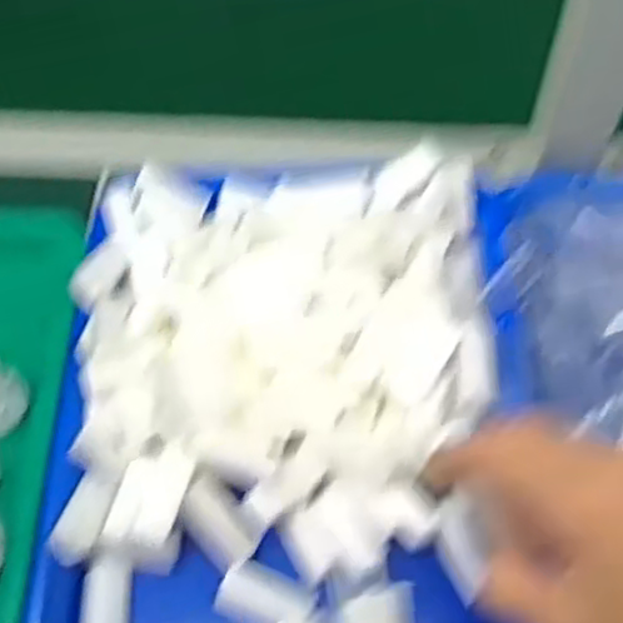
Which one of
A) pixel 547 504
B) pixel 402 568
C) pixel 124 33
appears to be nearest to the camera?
pixel 547 504

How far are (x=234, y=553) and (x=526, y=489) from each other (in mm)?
168

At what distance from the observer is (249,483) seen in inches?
16.81

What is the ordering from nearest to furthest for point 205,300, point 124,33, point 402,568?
point 402,568 → point 205,300 → point 124,33

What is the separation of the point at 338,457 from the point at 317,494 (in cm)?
2.3

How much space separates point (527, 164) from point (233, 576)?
32.4 centimetres

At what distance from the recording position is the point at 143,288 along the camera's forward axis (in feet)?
1.666

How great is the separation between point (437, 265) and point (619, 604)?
0.775 ft

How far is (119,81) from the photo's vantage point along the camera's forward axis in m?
1.156

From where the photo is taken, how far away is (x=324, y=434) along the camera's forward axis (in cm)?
44.5

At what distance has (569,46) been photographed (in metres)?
0.498

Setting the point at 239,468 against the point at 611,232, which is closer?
the point at 239,468

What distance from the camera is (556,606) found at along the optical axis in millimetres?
313

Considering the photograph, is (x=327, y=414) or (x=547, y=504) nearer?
(x=547, y=504)

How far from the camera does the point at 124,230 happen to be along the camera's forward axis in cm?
52.4

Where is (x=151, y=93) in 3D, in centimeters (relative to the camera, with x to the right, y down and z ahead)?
(-21.6, -29.5, 118.1)

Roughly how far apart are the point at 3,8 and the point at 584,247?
0.818 m

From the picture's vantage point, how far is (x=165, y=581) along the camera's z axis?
0.437 meters

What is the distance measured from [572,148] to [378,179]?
12.2cm

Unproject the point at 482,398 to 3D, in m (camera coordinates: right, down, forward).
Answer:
(0.088, 0.045, 0.441)

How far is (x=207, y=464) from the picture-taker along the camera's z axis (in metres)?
0.427

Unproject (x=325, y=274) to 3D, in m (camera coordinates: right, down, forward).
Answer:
(0.008, -0.021, 0.492)

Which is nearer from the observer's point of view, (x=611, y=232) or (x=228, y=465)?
(x=228, y=465)
